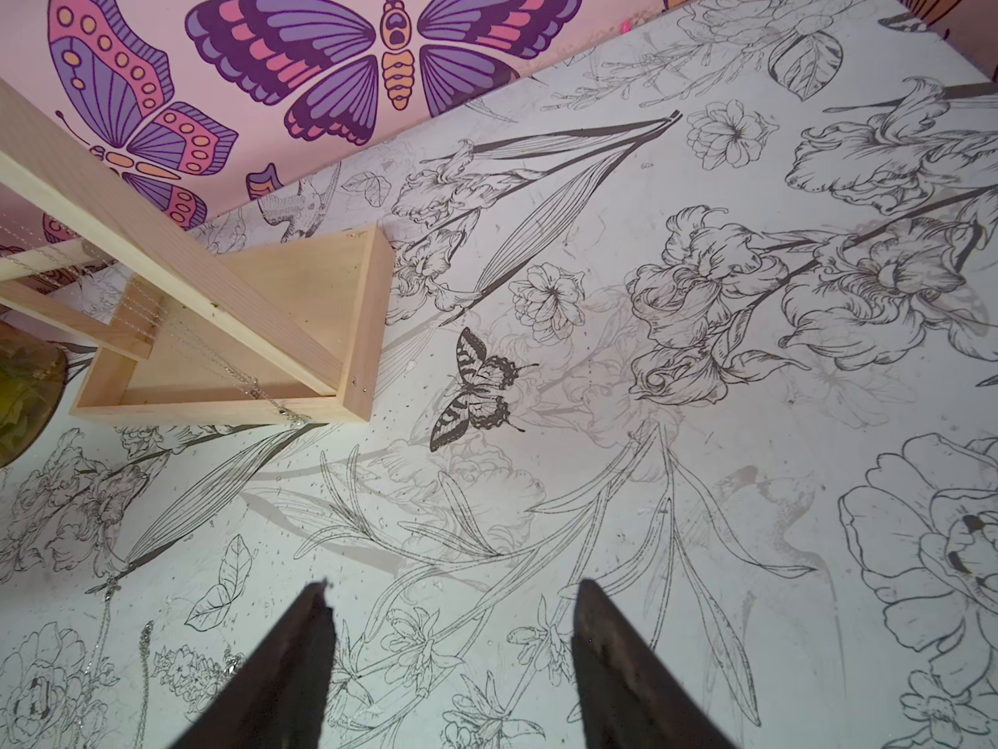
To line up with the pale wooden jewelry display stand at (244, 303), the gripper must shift left.
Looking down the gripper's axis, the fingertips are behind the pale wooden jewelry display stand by sixteen centimetres.
